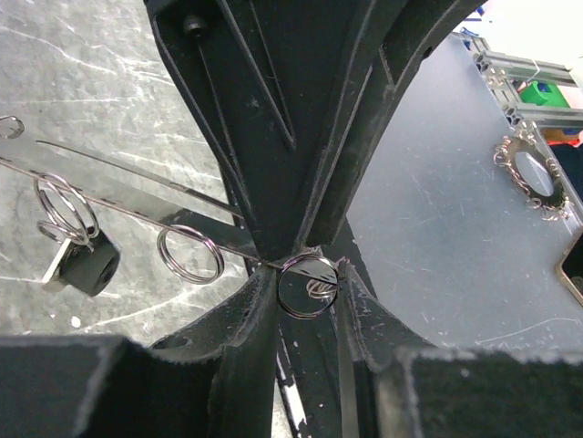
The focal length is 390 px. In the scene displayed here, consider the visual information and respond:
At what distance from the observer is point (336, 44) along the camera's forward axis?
10.0 cm

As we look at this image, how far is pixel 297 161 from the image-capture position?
4.51 inches

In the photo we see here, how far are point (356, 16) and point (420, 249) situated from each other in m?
0.379

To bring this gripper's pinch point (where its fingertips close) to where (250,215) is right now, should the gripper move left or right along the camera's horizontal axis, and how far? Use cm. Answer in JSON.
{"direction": "left", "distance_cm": 2.1}

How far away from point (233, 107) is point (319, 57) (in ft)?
0.098

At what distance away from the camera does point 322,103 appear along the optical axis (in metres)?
0.107

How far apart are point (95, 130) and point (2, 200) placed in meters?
0.094

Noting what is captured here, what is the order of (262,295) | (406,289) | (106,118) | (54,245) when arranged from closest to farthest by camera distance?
(262,295), (54,245), (106,118), (406,289)

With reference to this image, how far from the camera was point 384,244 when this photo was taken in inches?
16.59

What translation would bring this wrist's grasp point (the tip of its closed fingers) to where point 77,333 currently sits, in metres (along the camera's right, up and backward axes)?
(-0.160, -0.064, -0.145)

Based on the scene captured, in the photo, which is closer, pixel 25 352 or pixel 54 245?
pixel 25 352

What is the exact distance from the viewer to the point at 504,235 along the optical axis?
1.640 feet

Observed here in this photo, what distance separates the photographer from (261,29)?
0.108 m

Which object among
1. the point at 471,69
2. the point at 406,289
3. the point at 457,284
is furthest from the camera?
the point at 471,69

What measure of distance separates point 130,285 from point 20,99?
0.192 metres

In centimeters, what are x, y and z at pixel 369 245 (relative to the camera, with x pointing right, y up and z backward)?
(8.3, -2.9, -41.3)

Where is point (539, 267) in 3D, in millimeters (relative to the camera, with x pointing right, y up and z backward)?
(334, -66, -498)

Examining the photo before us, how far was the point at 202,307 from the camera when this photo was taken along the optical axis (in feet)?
1.088

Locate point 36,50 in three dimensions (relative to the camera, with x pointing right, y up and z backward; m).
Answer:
(-0.235, 0.156, -0.387)

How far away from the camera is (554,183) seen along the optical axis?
60.0 cm

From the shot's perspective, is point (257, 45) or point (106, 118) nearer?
point (257, 45)

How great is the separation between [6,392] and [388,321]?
2.60 inches

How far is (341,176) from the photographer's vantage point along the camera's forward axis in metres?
0.136

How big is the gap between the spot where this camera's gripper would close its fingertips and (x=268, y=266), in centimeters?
2.6

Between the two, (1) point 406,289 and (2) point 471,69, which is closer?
(1) point 406,289

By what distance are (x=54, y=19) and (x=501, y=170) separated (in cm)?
58.3

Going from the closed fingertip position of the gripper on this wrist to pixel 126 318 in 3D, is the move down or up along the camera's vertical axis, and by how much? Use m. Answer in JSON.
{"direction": "down", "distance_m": 0.057}
